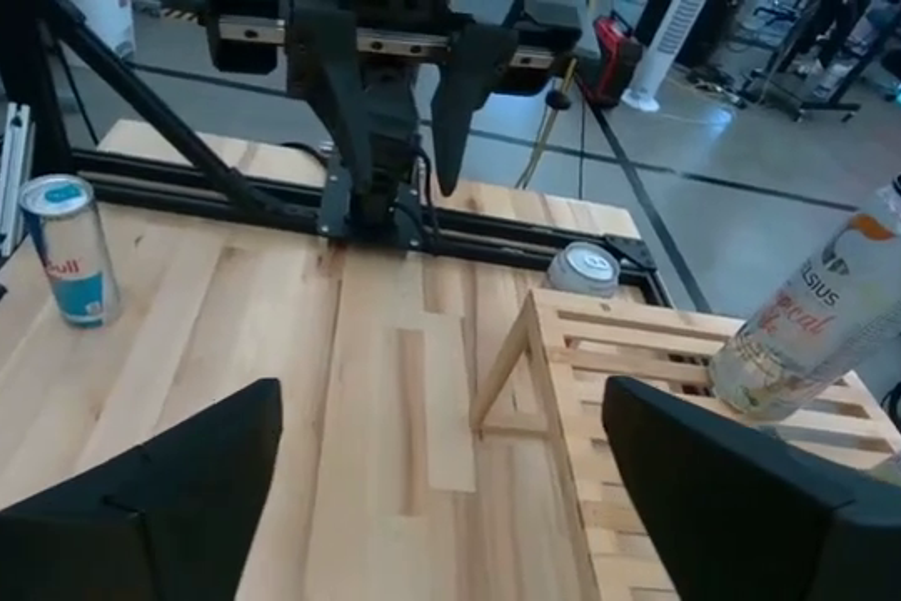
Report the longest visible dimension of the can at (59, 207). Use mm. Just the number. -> 135
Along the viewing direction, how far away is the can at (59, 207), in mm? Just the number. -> 414
